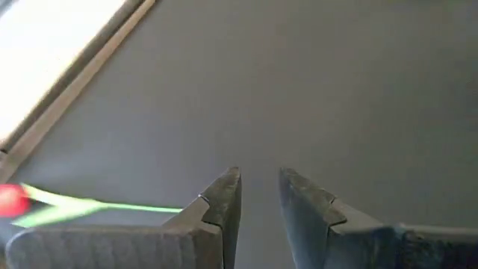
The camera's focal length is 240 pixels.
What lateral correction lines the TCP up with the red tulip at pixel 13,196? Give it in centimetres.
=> 34.6 cm to the left
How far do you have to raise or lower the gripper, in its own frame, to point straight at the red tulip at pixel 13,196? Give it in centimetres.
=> 15.0 cm down
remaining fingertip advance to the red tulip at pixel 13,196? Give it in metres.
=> 0.205 m
